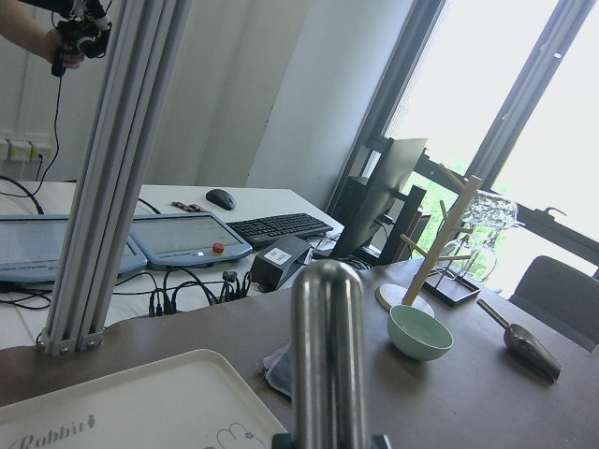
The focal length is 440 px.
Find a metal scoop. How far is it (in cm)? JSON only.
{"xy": [520, 341], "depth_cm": 100.4}
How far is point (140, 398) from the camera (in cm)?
52.8
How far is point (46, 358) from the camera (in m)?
0.529
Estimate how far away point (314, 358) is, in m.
0.119
